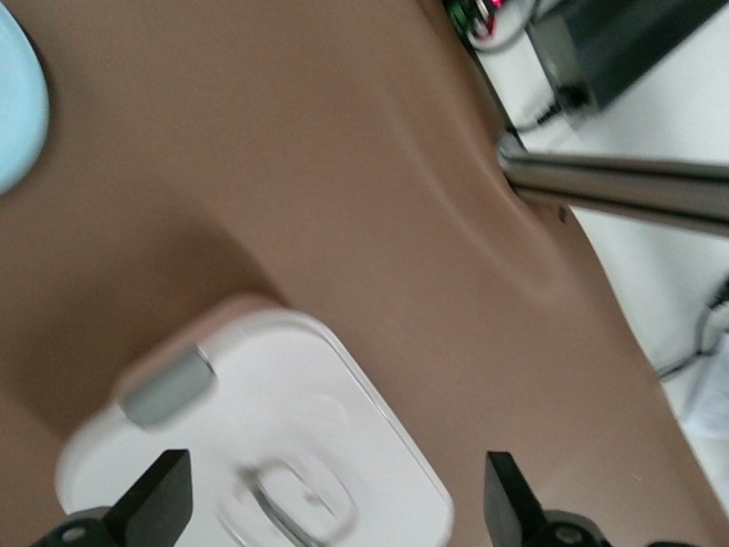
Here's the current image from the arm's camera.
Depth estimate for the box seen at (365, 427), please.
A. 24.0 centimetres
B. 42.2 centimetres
B
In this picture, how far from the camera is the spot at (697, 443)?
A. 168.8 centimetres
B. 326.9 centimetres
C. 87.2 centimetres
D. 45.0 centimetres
C
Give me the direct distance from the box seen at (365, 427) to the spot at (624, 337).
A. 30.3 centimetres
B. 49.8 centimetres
B
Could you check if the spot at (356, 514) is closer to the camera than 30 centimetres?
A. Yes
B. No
B
